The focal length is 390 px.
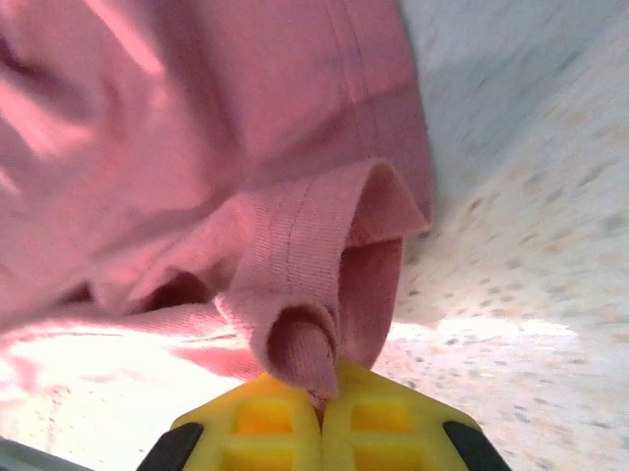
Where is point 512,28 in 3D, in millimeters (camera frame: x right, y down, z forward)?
(53, -57, 102)

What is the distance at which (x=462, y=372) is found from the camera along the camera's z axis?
0.425ft

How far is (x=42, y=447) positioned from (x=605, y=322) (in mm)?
394

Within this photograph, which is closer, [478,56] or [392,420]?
[392,420]

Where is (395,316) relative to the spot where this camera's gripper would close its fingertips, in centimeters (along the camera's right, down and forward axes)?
(2.7, -0.7, 4.4)

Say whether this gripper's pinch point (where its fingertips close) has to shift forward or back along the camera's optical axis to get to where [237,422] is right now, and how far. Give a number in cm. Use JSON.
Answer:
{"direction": "back", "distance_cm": 2.6}

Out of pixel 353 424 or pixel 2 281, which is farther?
pixel 2 281

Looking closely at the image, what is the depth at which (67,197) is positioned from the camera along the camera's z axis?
20.7 cm

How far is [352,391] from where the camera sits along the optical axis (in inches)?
2.95

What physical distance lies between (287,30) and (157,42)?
54 millimetres

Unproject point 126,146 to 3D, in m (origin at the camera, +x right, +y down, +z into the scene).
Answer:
(-0.088, -0.043, 0.177)

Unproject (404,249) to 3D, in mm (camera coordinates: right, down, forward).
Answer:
(30, 3, 130)

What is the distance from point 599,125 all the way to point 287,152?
0.094 meters

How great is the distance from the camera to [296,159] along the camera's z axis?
140mm

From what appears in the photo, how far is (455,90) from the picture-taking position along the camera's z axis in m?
0.112

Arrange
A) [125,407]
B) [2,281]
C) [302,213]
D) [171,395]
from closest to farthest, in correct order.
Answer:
1. [302,213]
2. [171,395]
3. [125,407]
4. [2,281]

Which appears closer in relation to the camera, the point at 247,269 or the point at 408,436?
the point at 408,436

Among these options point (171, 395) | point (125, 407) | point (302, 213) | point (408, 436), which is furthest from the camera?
point (125, 407)

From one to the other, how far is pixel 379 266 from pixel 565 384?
0.066 m

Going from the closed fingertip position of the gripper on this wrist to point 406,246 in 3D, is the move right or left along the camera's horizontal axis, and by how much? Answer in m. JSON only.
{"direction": "right", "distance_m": 0.029}

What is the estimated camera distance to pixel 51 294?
0.785 feet

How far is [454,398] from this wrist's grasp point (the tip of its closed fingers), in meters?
0.065

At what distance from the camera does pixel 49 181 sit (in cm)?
21.3

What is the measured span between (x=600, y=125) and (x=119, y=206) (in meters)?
0.193

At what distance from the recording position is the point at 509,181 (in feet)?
0.362

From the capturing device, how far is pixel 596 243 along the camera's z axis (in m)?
0.104

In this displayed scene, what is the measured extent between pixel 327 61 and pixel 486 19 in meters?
0.048
